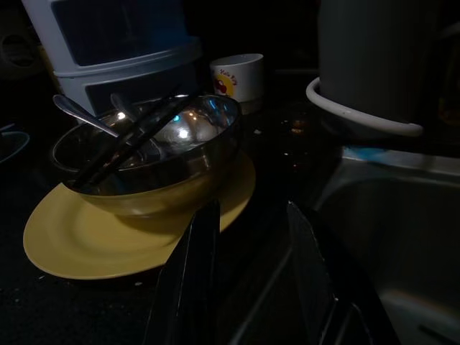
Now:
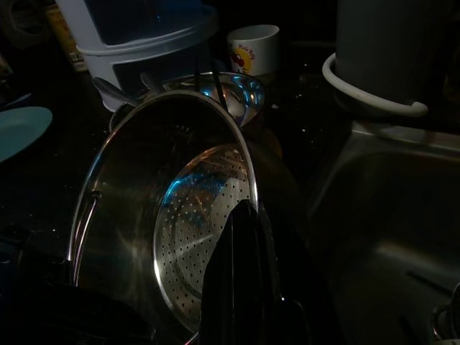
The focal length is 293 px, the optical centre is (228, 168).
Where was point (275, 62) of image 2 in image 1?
[260, 88]
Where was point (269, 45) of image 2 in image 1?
[253, 71]
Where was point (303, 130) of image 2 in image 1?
[286, 154]
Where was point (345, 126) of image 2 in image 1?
[333, 151]
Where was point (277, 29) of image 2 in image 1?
[261, 56]
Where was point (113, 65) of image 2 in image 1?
[86, 87]
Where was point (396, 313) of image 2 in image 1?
out of view
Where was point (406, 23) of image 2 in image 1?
[390, 34]
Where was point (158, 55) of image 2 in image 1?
[133, 77]
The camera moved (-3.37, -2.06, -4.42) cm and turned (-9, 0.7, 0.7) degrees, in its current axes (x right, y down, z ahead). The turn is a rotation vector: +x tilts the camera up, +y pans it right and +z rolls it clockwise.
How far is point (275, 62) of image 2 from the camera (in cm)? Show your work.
In image 1: (260, 88)
Lens distortion: small
Corrected for the turn = (260, 88) rotated by (9, -0.7, -0.7) degrees = (257, 36)
Shift in y = 36 - 62 = -26 px
Pixels from centre = 36 - 168 = -132 px
Depth = (focal length * move down - pixels from centre * move ahead) / shift = (293 * (-2.06) - (-132) * (-4.42)) / (-26) = (-603.58 - 583.44) / (-26) = -1187.02 / (-26) = 45.7 cm
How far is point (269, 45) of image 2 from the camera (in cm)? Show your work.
In image 1: (253, 71)
Lens distortion: small
Corrected for the turn = (253, 71) rotated by (9, -0.7, -0.7) degrees = (249, 16)
Shift in y = 16 - 45 = -29 px
Pixels from centre = 16 - 168 = -152 px
Depth = (focal length * move down - pixels from centre * move ahead) / shift = (293 * (-2.06) - (-152) * (-4.42)) / (-29) = (-603.58 - 671.84) / (-29) = -1275.42 / (-29) = 44.0 cm
